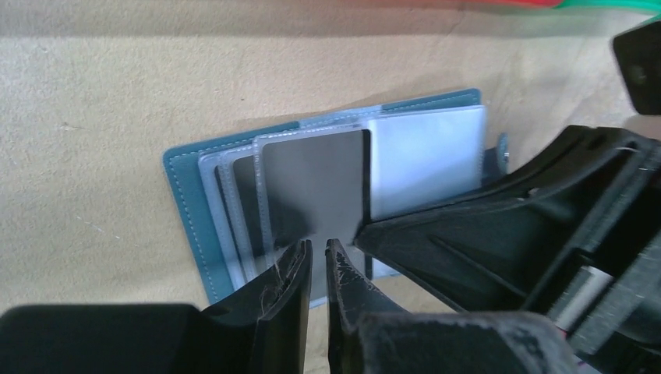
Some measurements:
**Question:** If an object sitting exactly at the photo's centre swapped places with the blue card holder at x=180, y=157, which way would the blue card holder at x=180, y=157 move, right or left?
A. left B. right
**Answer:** B

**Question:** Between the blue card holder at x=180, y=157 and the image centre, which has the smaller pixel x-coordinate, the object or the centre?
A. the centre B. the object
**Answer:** B

